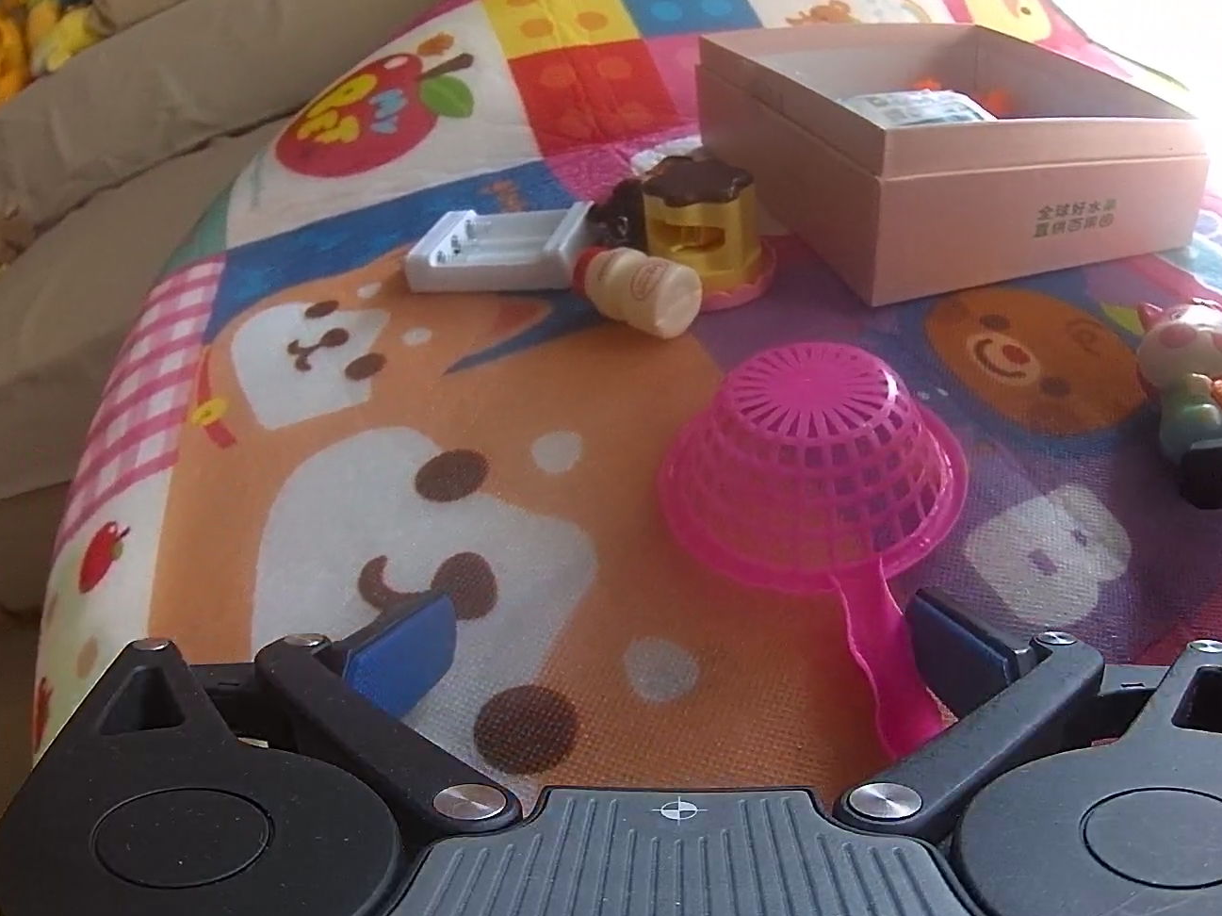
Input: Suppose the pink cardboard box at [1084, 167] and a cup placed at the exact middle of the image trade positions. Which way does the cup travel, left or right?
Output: right
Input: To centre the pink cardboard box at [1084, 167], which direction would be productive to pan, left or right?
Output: right
